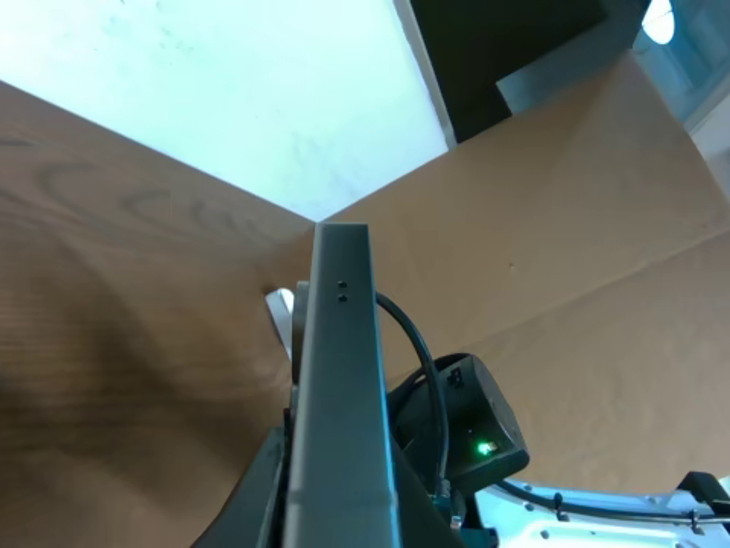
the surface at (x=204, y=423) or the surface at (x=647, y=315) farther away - The surface at (x=647, y=315)
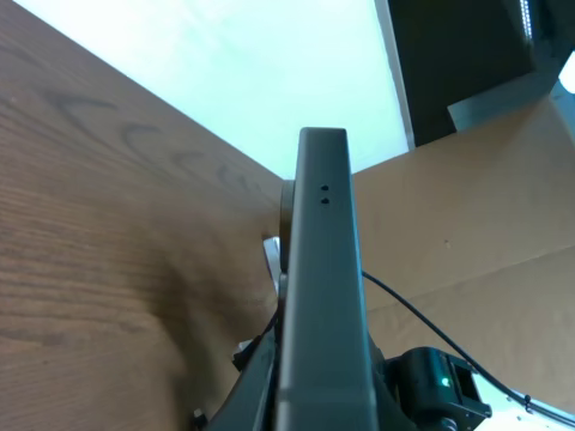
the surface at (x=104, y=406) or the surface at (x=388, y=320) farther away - The surface at (x=388, y=320)
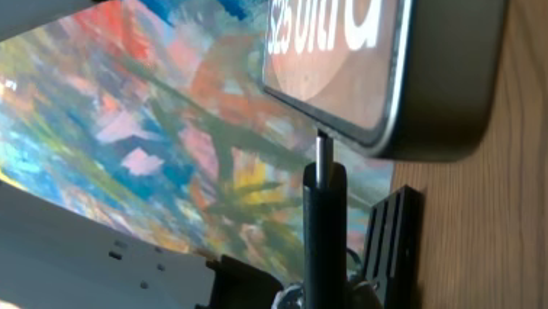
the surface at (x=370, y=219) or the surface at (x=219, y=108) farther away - The surface at (x=219, y=108)
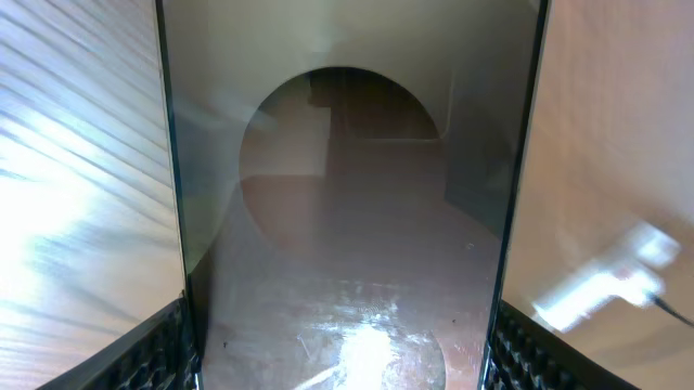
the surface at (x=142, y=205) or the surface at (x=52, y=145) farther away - The surface at (x=142, y=205)
